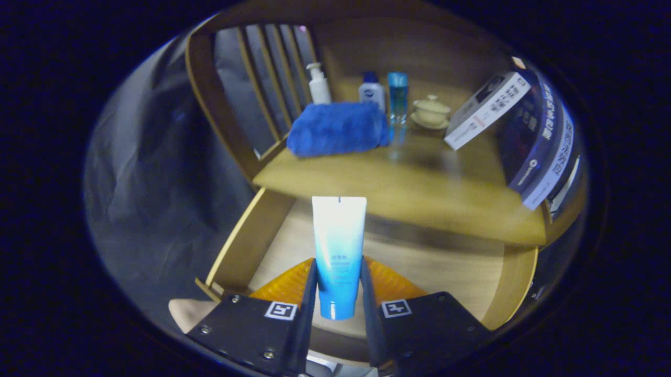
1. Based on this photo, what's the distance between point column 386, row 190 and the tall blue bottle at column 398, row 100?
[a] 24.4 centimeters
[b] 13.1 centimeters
[a]
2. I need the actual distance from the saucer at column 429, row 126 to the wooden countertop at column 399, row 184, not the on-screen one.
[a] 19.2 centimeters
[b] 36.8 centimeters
[a]
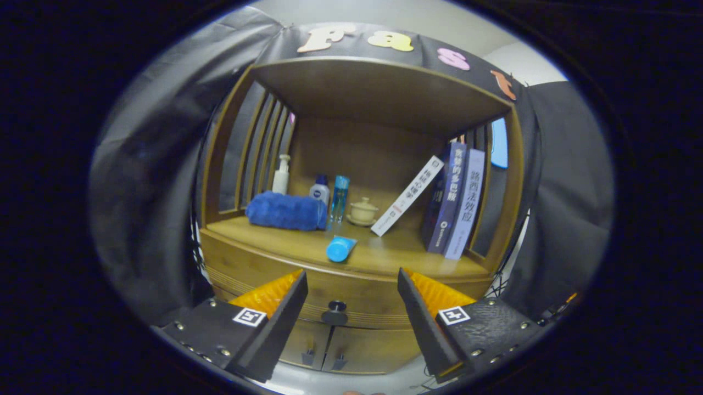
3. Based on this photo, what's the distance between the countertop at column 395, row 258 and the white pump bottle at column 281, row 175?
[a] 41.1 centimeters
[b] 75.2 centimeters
[a]
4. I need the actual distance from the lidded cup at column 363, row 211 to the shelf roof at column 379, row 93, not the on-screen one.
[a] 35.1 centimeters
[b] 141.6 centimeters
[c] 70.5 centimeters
[a]
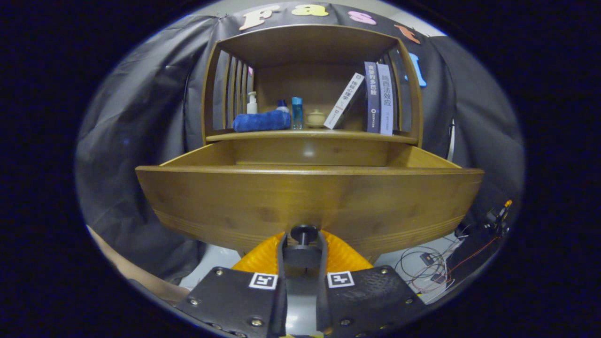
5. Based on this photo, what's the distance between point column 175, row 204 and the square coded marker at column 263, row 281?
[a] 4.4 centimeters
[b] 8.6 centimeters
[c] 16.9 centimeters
[c]
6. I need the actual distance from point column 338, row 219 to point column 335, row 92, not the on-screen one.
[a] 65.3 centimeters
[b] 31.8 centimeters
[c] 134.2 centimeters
[a]
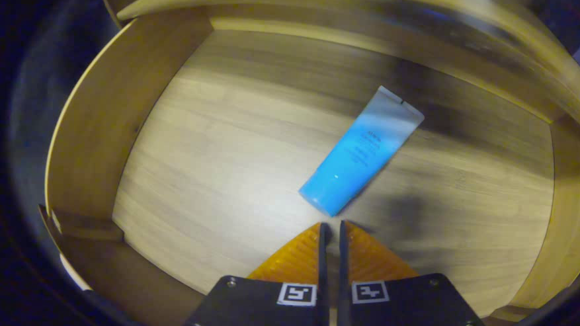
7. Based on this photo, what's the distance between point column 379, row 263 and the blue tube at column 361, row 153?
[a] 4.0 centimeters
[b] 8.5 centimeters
[b]
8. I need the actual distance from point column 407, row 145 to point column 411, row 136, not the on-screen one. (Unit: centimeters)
1.0 centimeters.
